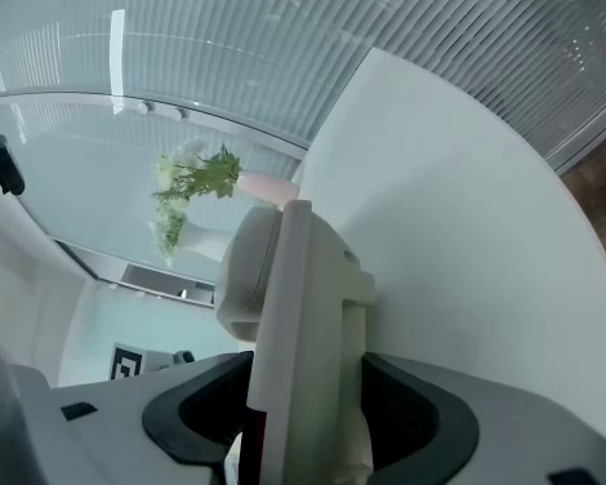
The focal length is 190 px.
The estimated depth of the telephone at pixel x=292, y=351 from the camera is 6.8 centimetres.
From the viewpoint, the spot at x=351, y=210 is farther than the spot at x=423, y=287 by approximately 9.9 centimetres.
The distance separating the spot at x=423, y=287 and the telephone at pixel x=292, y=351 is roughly 7.6 centimetres.
